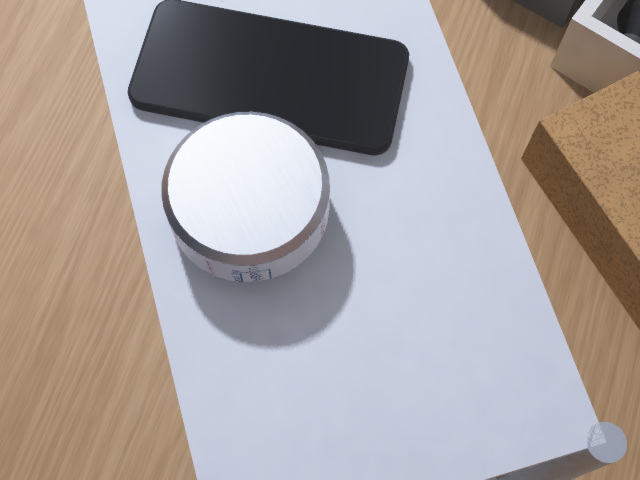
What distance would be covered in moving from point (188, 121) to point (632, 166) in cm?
38.9

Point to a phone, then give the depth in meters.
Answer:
(271, 73), 0.500 meters

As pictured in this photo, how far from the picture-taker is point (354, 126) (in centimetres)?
48.9

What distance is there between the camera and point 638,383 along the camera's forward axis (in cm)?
72.3

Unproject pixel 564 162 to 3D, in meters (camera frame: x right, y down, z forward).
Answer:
(0.198, -0.063, 0.723)

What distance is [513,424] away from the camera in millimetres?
439

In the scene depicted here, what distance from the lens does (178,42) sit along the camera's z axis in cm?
50.7

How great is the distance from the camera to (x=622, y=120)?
730mm

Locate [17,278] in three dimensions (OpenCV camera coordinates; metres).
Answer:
(-0.255, 0.032, 0.752)

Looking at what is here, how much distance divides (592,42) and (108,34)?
0.44 meters

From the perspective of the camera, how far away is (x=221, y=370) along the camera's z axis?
0.45 meters

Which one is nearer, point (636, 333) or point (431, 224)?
point (431, 224)

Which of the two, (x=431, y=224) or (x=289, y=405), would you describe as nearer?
(x=289, y=405)

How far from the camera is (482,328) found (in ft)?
1.50

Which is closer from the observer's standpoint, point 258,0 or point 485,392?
point 485,392

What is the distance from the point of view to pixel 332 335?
17.90 inches

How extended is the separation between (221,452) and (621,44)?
513 millimetres

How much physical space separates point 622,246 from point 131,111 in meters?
0.40
